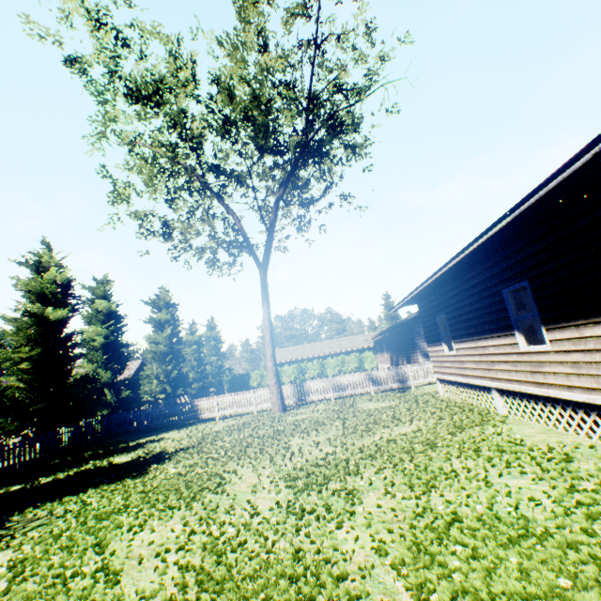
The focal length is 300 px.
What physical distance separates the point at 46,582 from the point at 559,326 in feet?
32.3

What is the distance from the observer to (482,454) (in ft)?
19.9

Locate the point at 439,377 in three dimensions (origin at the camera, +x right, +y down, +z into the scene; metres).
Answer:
(6.13, 3.41, 13.21)

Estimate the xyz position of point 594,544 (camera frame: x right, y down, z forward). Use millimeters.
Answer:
(3194, 2643, 3260)

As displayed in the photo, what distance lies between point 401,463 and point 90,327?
2463 cm

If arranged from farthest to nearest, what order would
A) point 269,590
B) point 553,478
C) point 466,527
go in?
point 553,478, point 466,527, point 269,590

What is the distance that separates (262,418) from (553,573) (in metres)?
13.9

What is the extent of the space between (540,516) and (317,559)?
2980mm

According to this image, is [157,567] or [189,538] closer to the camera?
[157,567]

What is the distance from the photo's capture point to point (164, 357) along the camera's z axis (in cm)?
3316

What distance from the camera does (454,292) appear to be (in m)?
10.5

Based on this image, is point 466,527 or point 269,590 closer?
point 269,590

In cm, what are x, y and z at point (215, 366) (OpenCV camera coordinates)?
(-1319, 1027, 4662)

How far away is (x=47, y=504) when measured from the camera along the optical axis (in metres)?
7.60

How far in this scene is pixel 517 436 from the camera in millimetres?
6875

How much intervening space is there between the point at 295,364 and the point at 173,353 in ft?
61.3

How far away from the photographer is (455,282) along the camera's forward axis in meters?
10.3

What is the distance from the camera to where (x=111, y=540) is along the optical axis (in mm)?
5238

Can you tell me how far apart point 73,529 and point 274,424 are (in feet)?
27.4

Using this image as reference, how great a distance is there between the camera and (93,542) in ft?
17.3

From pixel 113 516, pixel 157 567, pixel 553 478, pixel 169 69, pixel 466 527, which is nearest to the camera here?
pixel 466 527

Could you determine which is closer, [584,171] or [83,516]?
[584,171]

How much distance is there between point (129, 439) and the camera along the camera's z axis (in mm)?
16438
